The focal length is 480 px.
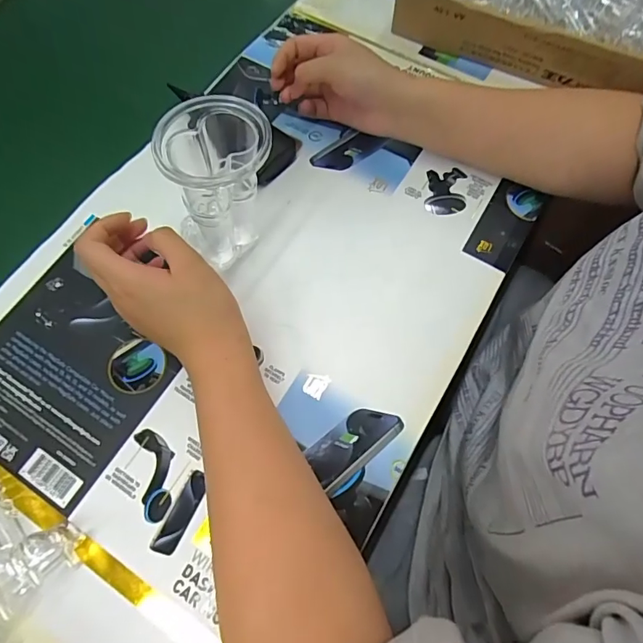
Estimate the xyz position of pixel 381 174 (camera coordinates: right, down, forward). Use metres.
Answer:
(0.056, -0.136, 0.428)

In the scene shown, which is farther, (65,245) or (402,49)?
(402,49)

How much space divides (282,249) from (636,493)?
29.8cm

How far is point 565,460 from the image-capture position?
0.211m

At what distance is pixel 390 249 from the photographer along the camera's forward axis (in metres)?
0.402

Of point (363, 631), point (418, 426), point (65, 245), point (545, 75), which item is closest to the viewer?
point (363, 631)

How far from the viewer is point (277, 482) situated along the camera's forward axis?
0.925 feet

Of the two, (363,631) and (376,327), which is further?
(376,327)

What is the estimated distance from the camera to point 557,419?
0.234 metres

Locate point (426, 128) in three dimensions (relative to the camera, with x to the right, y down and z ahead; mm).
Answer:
(93, -170, 406)

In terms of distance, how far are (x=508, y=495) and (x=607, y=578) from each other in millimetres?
94

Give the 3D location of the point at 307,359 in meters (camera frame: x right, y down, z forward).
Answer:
(-0.011, 0.027, 0.364)

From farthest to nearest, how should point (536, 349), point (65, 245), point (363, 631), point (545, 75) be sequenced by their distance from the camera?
point (545, 75), point (65, 245), point (536, 349), point (363, 631)

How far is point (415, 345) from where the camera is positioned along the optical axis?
37.1 cm

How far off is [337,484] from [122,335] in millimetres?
196

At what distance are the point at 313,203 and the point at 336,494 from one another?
23.7 cm

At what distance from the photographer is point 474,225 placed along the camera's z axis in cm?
40.7

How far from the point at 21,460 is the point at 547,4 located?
58.0cm

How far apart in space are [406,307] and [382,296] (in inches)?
0.82

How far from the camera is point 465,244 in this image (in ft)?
1.317

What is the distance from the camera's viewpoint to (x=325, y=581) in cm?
26.4

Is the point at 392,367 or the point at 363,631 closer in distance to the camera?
the point at 363,631

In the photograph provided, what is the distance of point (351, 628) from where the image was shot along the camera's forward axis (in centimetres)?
25.6
